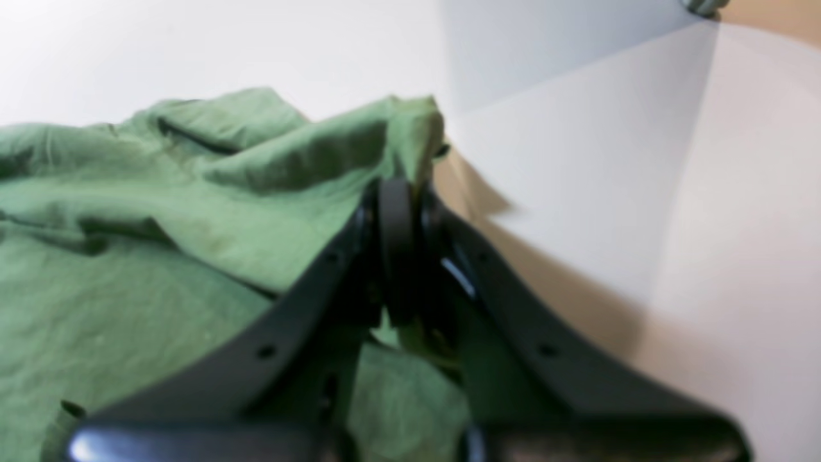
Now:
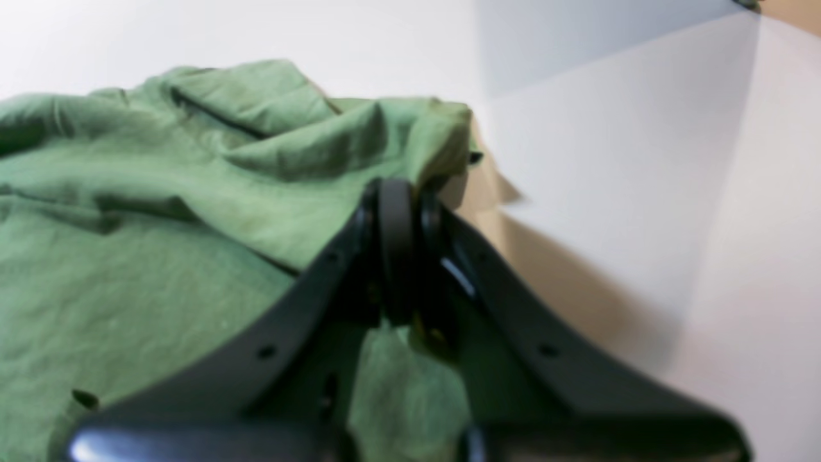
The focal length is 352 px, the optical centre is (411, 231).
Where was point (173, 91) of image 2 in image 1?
[160, 121]
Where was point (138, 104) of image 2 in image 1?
[125, 136]
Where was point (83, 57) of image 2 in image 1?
[70, 95]
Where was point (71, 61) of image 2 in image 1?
[59, 100]
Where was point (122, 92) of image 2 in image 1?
[110, 126]
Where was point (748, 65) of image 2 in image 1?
[710, 70]
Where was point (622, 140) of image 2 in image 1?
[598, 146]
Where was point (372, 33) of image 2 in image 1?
[354, 58]
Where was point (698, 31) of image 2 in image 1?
[661, 42]
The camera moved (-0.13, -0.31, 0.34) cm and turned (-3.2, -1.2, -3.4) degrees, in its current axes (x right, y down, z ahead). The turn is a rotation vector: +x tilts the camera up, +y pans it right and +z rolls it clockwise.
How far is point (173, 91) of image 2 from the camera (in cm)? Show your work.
In image 1: (160, 121)
Lens distortion: small
With the camera's turn undone = (160, 121) rotated by (3.2, 1.2, 3.4) degrees = (174, 86)
Parallax in y = 86 − 91 = -5 px, too small to triangulate
Depth ≈ 17.6 cm
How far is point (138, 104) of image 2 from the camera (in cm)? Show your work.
In image 1: (125, 136)
Lens distortion: small
With the camera's turn undone = (125, 136) rotated by (3.2, 1.2, 3.4) degrees = (139, 100)
Parallax in y = 100 − 104 = -4 px, too small to triangulate
Depth ≈ 17.8 cm
